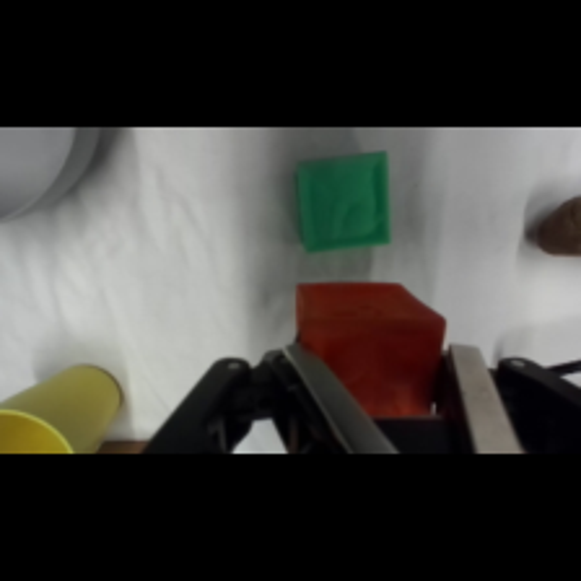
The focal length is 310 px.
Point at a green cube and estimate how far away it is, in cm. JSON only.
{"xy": [343, 201], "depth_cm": 19.0}
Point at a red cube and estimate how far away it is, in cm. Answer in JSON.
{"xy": [369, 343], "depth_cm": 11.4}
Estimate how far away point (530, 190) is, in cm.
24.3
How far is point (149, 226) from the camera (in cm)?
24.3
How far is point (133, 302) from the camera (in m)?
0.258
